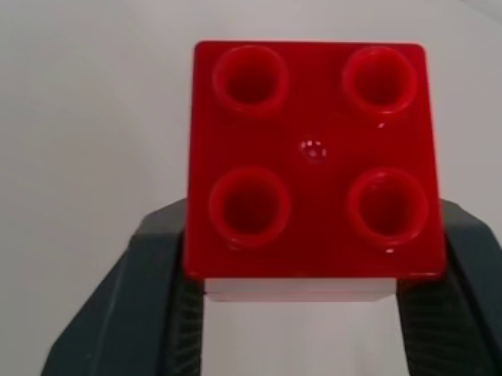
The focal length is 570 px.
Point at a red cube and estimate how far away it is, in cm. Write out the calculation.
Position in the image: (312, 160)
Edges: (190, 159), (434, 159)
Apparent span = 434 - 190 = 244 px
True span ≈ 3.1 cm
Distance = focal length * true span / apparent span = 570 * 3.1 / 244 = 7.2 cm
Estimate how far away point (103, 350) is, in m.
0.061
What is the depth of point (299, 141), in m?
0.074
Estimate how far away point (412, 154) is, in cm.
7.4
